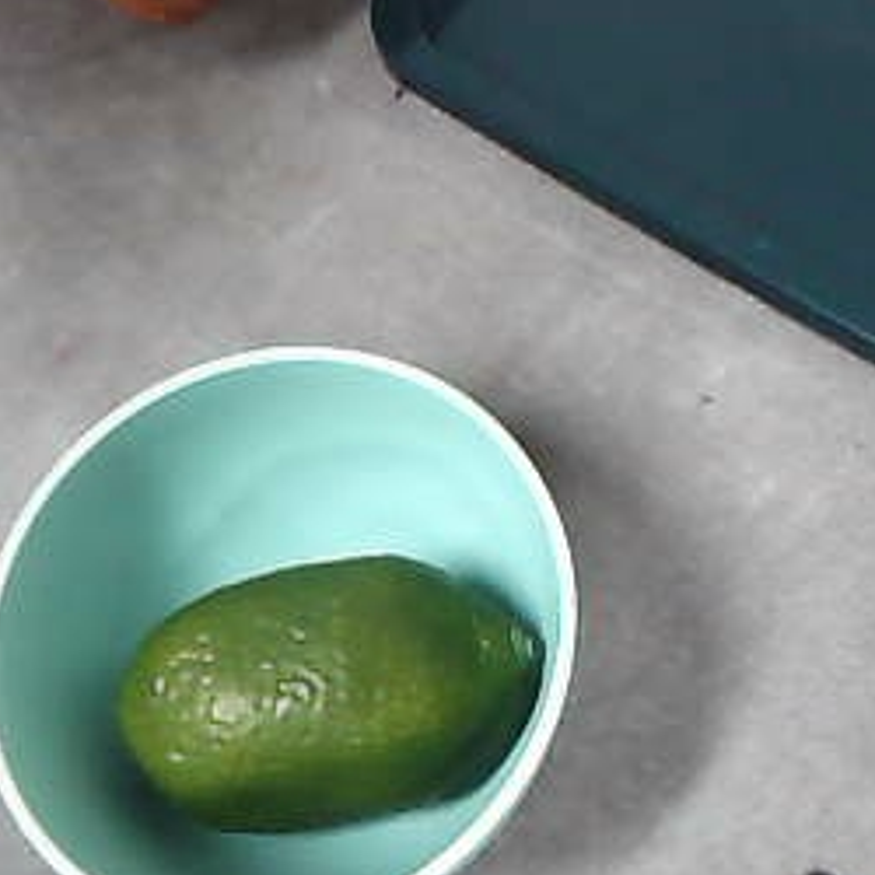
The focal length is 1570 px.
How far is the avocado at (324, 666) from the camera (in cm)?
30.9
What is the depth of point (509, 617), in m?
0.320
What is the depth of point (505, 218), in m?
0.385
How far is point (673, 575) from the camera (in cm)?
34.4
